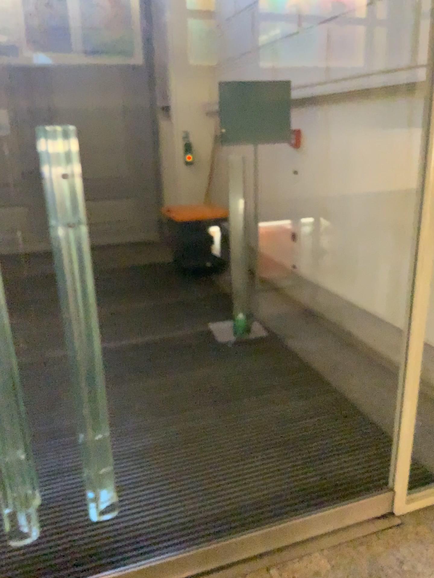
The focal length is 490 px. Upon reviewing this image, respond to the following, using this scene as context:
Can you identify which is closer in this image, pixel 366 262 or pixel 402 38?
pixel 402 38

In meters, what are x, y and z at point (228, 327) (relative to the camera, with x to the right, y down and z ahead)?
(0.09, 0.34, 3.72)

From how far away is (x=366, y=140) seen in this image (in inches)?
125

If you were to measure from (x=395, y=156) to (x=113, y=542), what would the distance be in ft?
8.27

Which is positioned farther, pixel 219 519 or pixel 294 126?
pixel 294 126

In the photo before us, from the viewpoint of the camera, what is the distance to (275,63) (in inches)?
164

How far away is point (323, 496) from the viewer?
209cm

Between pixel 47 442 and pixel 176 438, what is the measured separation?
63cm

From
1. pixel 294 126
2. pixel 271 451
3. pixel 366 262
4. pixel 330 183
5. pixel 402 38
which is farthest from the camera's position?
pixel 294 126

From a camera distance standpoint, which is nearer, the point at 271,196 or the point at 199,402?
the point at 199,402

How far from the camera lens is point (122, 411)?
2777mm

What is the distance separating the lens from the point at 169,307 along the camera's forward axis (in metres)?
4.45

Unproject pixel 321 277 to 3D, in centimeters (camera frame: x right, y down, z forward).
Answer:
(86, -4, 400)

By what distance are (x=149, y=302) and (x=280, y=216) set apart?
146 centimetres

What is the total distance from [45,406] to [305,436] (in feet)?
4.70

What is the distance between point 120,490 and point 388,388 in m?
1.71

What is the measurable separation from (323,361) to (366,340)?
0.37 meters

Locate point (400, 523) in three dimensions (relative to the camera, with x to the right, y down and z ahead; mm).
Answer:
(736, 966, 1952)

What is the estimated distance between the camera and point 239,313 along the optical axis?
4102 mm

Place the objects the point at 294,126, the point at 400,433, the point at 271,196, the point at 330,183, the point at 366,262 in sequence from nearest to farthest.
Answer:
1. the point at 400,433
2. the point at 366,262
3. the point at 330,183
4. the point at 294,126
5. the point at 271,196

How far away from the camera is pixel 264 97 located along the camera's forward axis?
130 inches

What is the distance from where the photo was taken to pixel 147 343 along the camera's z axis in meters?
3.68

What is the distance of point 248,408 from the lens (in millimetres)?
2797
